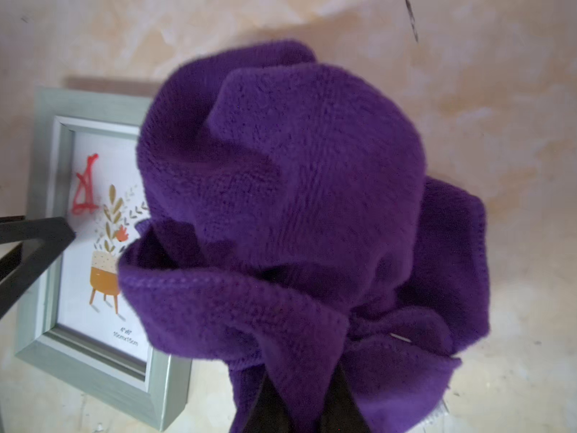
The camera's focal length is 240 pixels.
how far away is the point at (x=444, y=260) from the camera in this shot
Give it in millimetres.
It's roughly 114 millimetres from the lens.
How far does the camera sit from the point at (x=328, y=53) in millimetres?
Looks like 140 millimetres.
Tell me the distance from the viewpoint to the point at (x=71, y=84). Give it in millimetres.
The camera is 204 millimetres from the point at (x=71, y=84).
